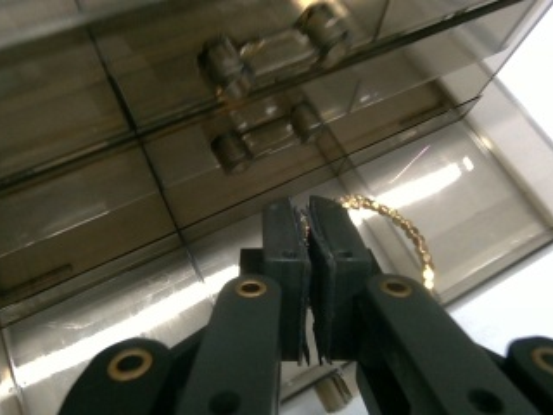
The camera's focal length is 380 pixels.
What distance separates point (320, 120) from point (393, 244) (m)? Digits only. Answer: 0.069
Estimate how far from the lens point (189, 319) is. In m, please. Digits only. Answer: 0.143
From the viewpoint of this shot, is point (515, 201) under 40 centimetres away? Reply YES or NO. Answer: YES
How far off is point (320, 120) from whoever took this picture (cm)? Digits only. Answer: 11.6
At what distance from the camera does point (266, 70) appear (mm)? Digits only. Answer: 83
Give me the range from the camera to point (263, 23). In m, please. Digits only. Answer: 0.082
